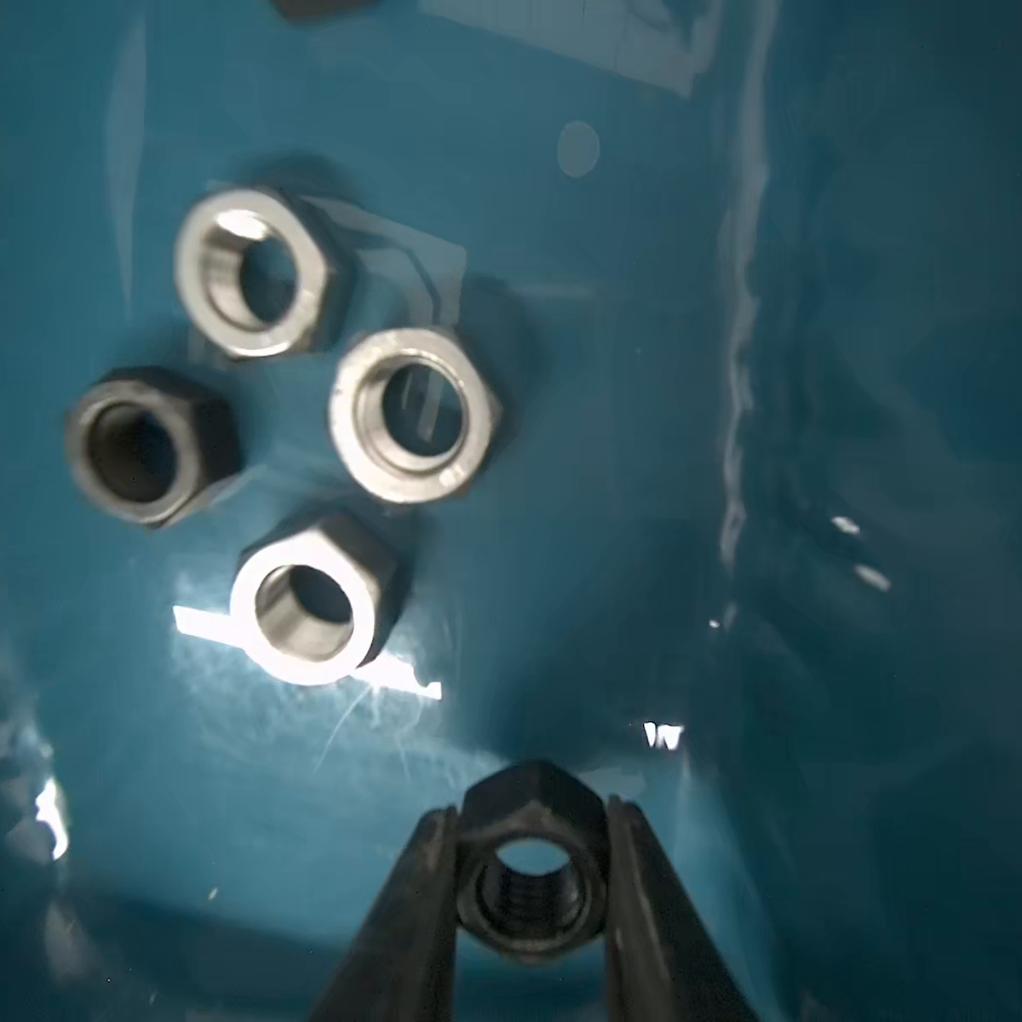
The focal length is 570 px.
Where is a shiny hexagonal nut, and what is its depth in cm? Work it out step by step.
Pixel: (311, 608)
Edges: (241, 638), (395, 571)
Apparent size = √((395 - 241)² + (638 - 571)²) = 168 px
Real size ≈ 2.7 cm
Distance from the camera = focal length × real size / apparent size = 570 × 2.7 / 168 = 9.2 cm
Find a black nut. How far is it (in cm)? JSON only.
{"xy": [532, 917], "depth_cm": 8.9}
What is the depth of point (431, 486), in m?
0.08
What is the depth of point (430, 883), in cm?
7.4
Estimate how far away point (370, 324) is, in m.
0.09
